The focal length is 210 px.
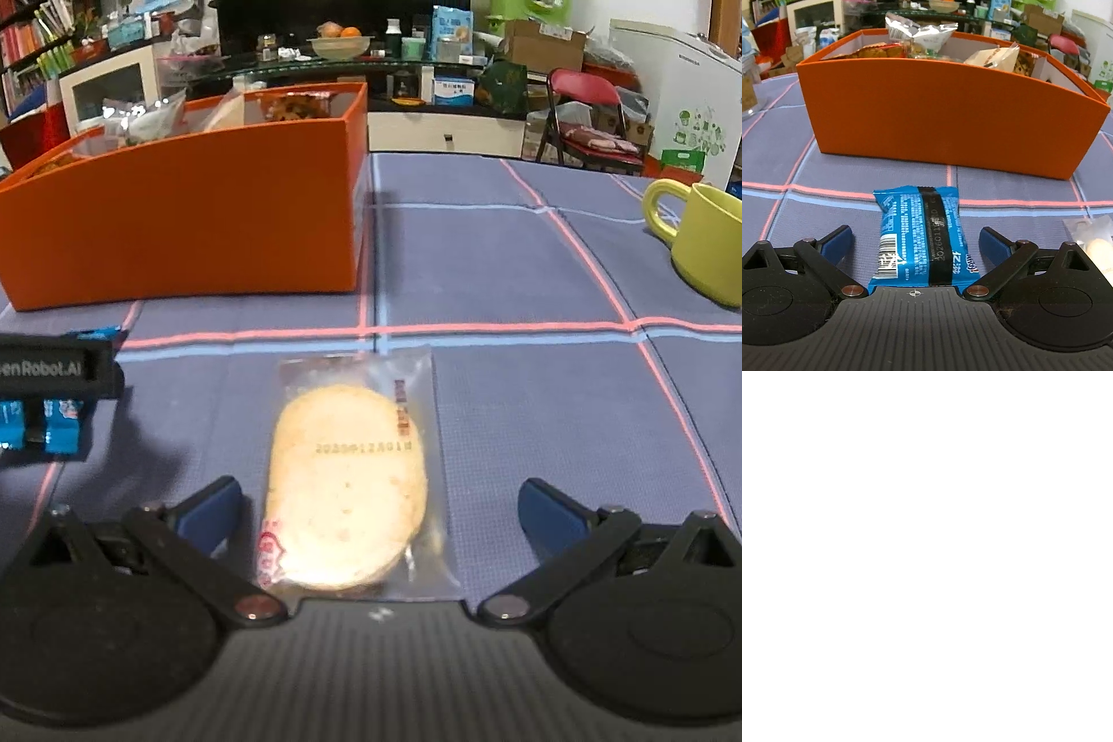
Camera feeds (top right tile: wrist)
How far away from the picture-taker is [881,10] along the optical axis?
1102 millimetres

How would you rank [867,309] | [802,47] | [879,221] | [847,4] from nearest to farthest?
[867,309] < [879,221] < [847,4] < [802,47]

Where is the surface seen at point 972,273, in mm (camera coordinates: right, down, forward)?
(30, 57, 128)

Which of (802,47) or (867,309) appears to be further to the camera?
(802,47)

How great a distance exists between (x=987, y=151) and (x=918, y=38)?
0.159 m

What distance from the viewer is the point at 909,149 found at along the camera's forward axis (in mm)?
193

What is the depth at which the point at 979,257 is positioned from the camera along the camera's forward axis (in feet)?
0.500

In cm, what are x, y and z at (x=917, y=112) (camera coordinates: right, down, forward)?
(-0.7, -5.8, 16.2)

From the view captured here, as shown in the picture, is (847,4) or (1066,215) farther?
(847,4)

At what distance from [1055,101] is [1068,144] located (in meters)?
0.056

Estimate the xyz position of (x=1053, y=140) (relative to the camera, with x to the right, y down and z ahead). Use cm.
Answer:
(12.0, -4.1, 17.4)

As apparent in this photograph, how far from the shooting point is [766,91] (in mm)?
332

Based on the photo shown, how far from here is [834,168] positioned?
0.199 meters

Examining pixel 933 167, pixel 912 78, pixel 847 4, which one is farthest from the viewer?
pixel 847 4

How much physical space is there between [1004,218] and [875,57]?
183mm

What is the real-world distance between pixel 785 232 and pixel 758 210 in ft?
0.156

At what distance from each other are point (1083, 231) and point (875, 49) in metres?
0.262

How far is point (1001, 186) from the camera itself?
0.654 feet

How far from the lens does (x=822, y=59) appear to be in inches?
6.53

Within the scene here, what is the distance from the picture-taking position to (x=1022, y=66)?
0.801 ft

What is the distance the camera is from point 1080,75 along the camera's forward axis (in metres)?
1.006

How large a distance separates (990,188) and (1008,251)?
0.101 meters

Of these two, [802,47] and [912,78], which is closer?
[912,78]
